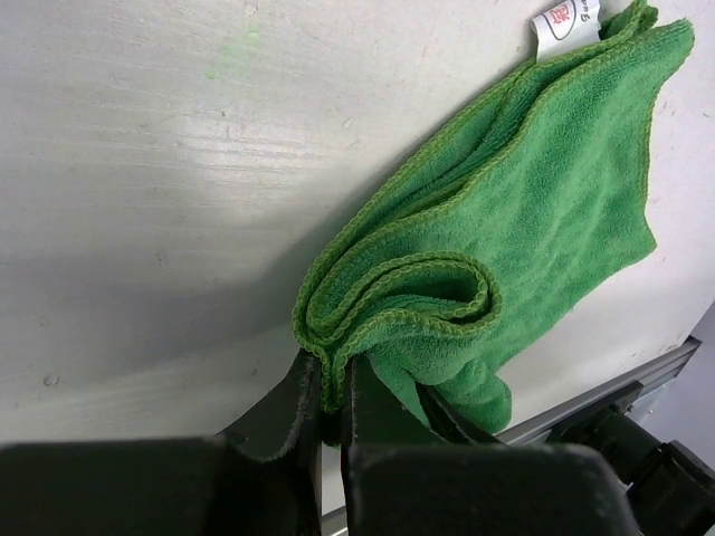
Q: Side of the green towel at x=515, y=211 with respect to the end effector: left or right? Reply in plain English.
A: From what I can see, right.
Q: How far is the white label displaced sideways from the gripper fingers? Reply in plain English.
A: 8.6 cm to the right, approximately.
Q: How far from the camera would you say the white label is? Reply in plain English.
A: Estimated at 16.2 cm.
Q: What forward distance along the gripper's axis separates the fingertips from the green towel? Reply in plain English.
A: Close to 6.1 cm.
